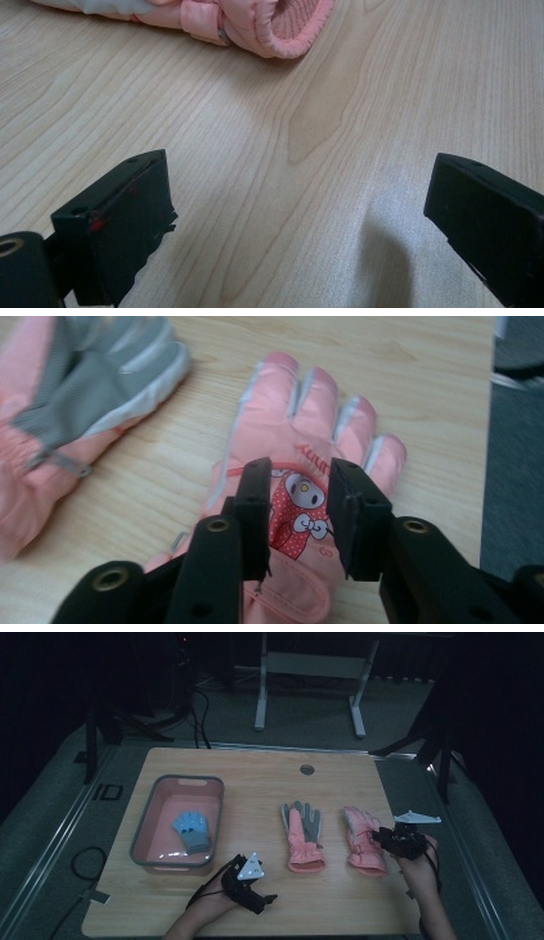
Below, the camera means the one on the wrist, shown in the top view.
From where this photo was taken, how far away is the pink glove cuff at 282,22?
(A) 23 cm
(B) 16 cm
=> B
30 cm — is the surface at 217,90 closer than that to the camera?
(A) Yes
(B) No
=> A
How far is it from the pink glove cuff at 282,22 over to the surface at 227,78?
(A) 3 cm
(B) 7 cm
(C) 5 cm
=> C
